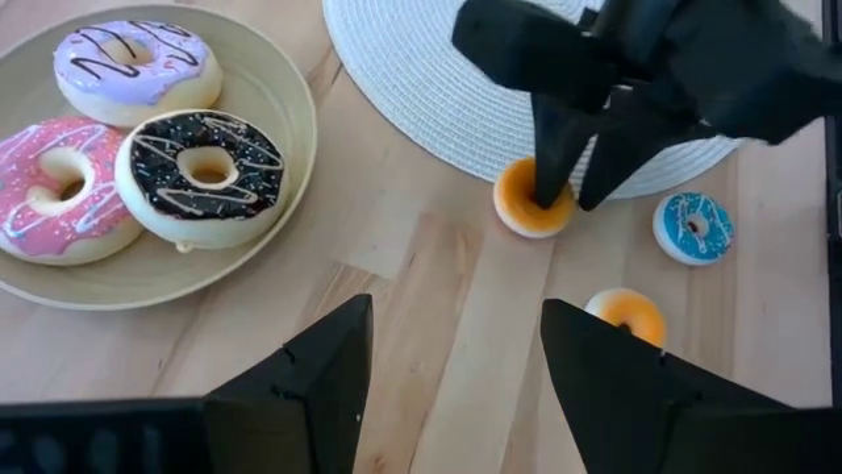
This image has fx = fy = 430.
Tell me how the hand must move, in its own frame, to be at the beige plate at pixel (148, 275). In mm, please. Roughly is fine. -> 161mm to the left, 40mm down, 112mm forward
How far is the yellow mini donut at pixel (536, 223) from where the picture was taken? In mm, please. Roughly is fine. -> ~256mm
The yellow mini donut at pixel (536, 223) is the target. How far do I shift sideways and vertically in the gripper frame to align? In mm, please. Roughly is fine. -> 56mm to the right, 22mm down
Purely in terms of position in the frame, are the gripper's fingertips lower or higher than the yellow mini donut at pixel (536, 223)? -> lower
